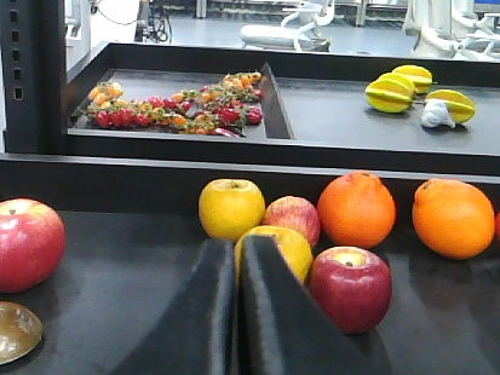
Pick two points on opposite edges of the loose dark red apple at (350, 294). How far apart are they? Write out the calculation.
True size ≈ 8.0 cm
Edges: (350, 247), (350, 334)
Apparent size = 334 - 247 = 87 px
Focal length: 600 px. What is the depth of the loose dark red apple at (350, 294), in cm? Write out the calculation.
Depth = focal length * true size / apparent size = 600 * 8.0 / 87 = 55.2 cm
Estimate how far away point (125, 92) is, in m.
1.310
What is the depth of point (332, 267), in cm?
56.5
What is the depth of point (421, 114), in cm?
121.6
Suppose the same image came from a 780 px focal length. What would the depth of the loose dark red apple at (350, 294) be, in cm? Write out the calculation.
Depth = focal length * true size / apparent size = 780 * 8.0 / 87 = 71.7 cm
